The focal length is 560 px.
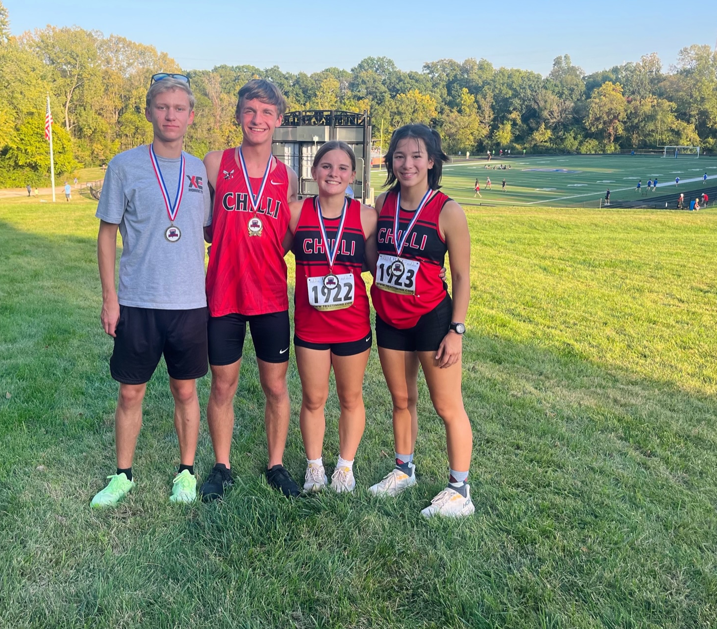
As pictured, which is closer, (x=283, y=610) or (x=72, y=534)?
(x=283, y=610)

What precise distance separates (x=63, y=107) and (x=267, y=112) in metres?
62.8

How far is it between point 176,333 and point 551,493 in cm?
225

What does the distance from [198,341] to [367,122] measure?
1760cm

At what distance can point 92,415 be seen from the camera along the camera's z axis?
4.02 metres

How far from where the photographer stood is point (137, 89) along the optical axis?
59.0 metres

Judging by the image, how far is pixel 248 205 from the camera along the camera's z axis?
2.82 metres

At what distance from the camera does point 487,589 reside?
2389 mm

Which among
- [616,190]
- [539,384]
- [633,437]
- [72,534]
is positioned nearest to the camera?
[72,534]

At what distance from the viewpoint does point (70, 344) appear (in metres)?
5.63

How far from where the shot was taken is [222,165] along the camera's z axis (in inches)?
114

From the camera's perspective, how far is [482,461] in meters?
3.54

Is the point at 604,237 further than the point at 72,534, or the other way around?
the point at 604,237

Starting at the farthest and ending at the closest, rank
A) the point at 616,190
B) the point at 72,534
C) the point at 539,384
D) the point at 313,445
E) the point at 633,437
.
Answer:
the point at 616,190 > the point at 539,384 > the point at 633,437 > the point at 313,445 > the point at 72,534

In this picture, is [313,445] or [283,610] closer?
[283,610]

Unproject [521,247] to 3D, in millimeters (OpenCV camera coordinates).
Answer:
(3897, -1611, 13331)

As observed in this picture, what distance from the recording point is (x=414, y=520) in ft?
9.47

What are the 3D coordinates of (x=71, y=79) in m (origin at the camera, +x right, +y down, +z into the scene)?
(-29.50, -24.23, 56.37)

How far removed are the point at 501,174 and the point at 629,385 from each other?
5925cm

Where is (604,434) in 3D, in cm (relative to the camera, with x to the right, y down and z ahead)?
(174, 85, 399)

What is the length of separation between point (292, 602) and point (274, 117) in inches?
90.6

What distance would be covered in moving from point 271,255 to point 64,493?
172cm

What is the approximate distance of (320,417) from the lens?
3149 mm
